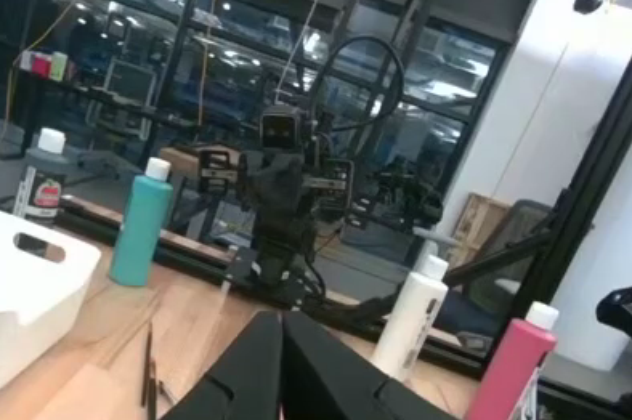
Which way should the white cap at <542, 315> be pushed to move it toward the middle of the photo, left or right?
a: left b: right
a
If the camera image were flipped horizontally, on which side of the white bottle at <424, 290> would the teal bottle at <149, 191> appear, right or left?
a: left b: right
b
Would a line sliding down from the top of the photo reach the white bottle at <424, 290> before the teal bottle at <149, 191>?
a: no b: yes
a
After turning this image a quarter turn counterclockwise, is the teal bottle at <149, 191> below or above the white bottle at <424, 290>?
a: above b: below
b
